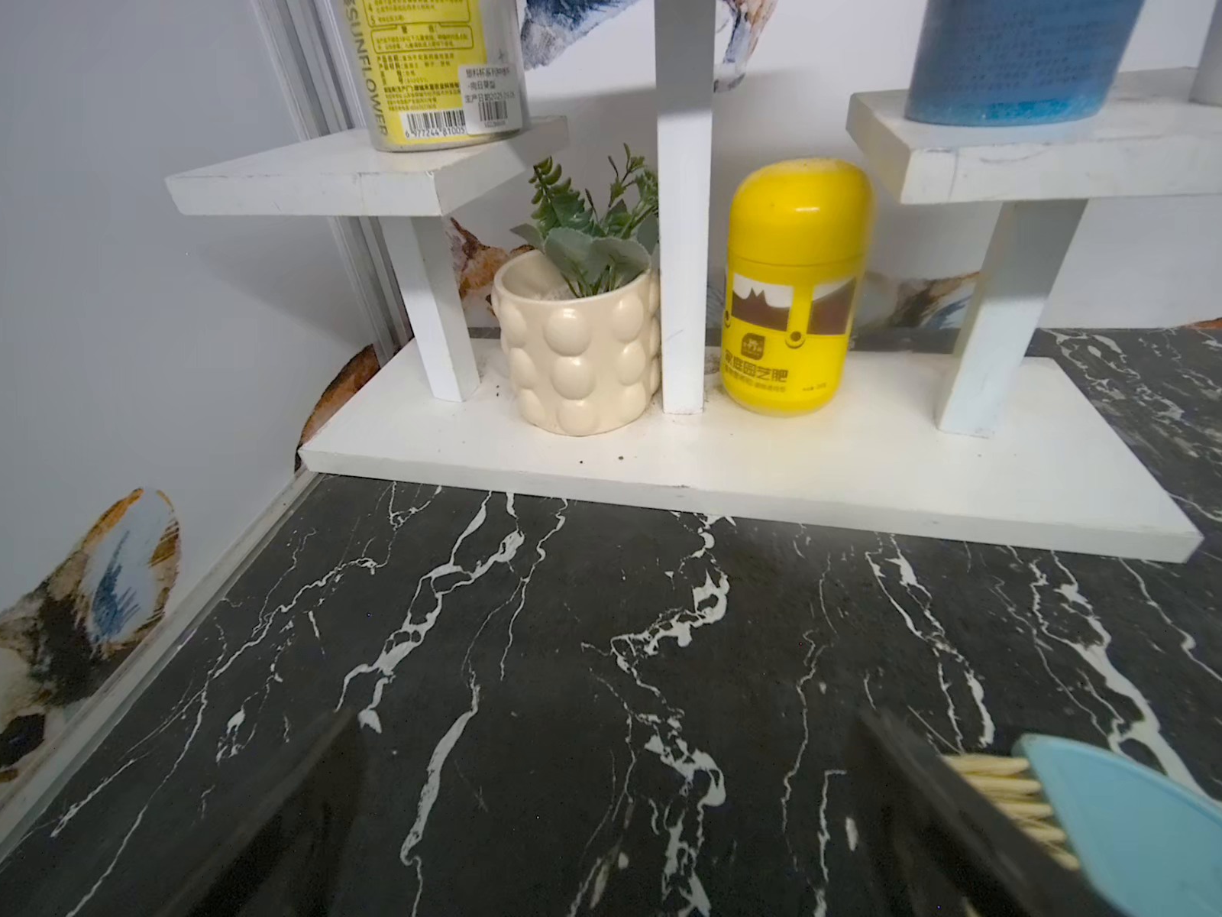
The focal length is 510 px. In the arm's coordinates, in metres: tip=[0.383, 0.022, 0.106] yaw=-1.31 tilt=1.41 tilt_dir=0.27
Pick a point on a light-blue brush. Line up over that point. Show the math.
Light-blue brush: pixel (1167, 854)
Going straight down, the gripper lands at: (631, 914)
Gap right in the image ≈ 0.158 m
Gap up in the image ≈ 0.009 m
Image right, in the arm's axes = (cos(yaw), sin(yaw)) = (cos(-1.31), sin(-1.31)) = (0.258, -0.966)
Image up, in the arm's axes = (-sin(yaw), cos(yaw)) = (0.966, 0.258)
Move = gap right × image right + gap up × image up = 0.158 × (0.258, -0.966) + 0.009 × (0.966, 0.258) = (0.049, -0.150) m
Target = tip + move = (0.383, 0.022) + (0.049, -0.150) = (0.432, -0.128) m
Distance to move = √(0.049² + (-0.150)²) = 0.158 m
Lined up to begin with (within 0.02 m)? 0.158 ≥ 0.02, so no
